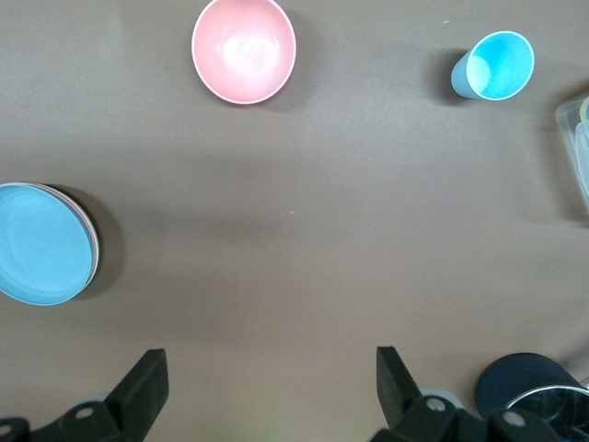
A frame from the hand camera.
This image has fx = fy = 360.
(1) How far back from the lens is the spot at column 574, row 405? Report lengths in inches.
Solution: 22.3 in
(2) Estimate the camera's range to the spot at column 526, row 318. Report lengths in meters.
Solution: 0.584 m
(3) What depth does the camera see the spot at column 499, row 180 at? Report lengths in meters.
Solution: 0.532 m
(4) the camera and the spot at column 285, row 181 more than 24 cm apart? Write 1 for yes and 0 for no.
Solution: 1
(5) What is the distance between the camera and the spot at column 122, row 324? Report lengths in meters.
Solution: 0.632 m
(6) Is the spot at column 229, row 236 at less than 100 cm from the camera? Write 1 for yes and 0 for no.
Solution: 1
